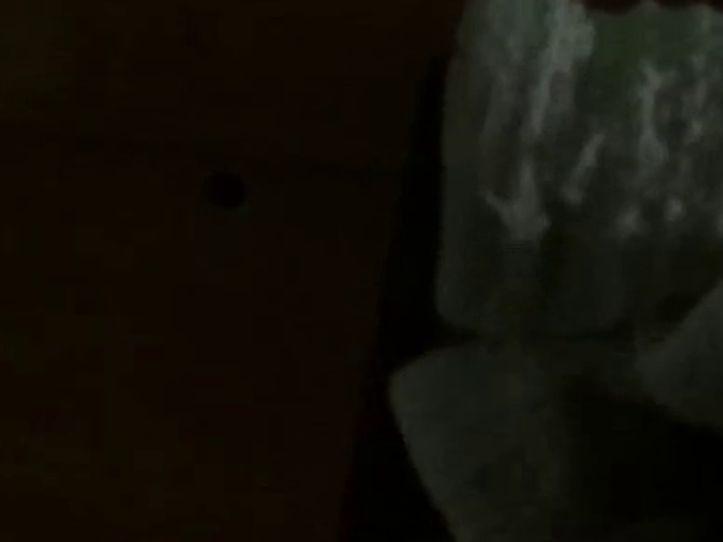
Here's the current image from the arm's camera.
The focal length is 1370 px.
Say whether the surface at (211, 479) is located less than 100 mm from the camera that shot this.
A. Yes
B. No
B
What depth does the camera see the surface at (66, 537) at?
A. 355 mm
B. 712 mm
A
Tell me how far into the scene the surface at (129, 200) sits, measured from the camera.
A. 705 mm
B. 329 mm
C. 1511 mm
B
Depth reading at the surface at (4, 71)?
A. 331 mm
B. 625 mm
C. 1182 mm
A
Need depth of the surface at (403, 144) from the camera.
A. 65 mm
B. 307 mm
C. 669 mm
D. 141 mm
B
